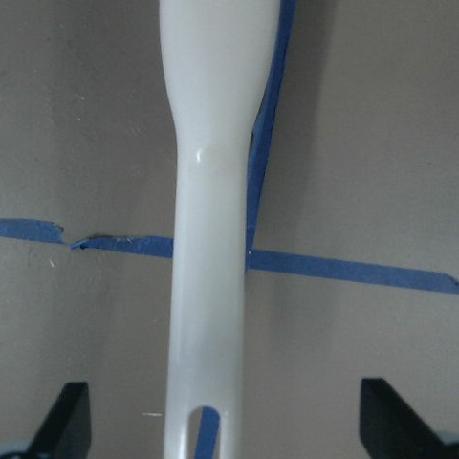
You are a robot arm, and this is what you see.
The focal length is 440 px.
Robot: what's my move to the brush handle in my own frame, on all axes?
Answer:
Left: 0.1in; up: 4.7in; back: 0.4in.
